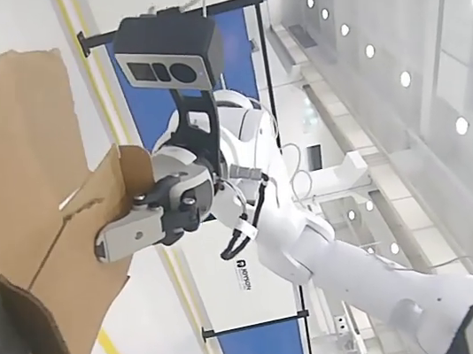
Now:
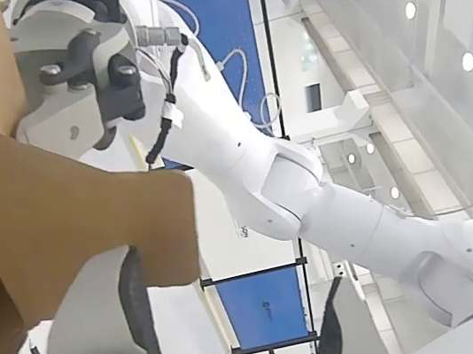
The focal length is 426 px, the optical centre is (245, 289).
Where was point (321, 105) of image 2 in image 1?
[321, 165]
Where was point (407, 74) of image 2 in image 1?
[404, 137]
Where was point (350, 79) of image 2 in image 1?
[349, 141]
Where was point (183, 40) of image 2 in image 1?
moved
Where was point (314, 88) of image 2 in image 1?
[315, 148]
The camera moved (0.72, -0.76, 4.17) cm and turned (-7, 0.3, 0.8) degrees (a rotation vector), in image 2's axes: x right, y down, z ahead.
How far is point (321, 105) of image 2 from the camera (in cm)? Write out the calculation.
Same point in image 1: (321, 165)
Lens distortion: small
With the camera's turn undone = (321, 165) rotated by (7, -0.3, -0.8) degrees = (320, 105)
Disparity in x = 320 - 321 = -1 px, too small to triangulate
Estimated depth ≈ 614.7 cm
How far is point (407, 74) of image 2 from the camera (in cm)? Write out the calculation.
Same point in image 1: (404, 137)
Lens distortion: too large to triangulate
Estimated depth ≈ 555.5 cm
